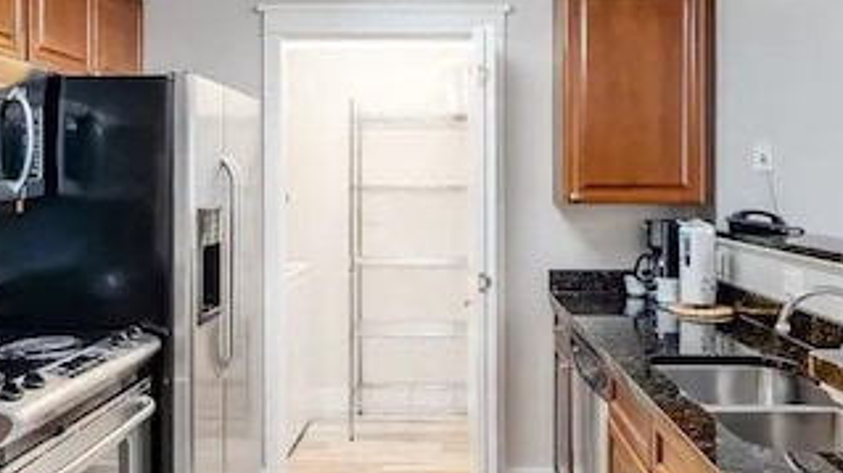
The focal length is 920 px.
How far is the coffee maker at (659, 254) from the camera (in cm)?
364.8
